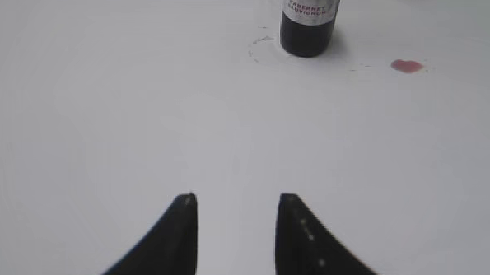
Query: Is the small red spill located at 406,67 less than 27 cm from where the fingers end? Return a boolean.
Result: False
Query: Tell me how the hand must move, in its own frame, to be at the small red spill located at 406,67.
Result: Right 19.0 cm, then down 3.1 cm, then forward 33.7 cm
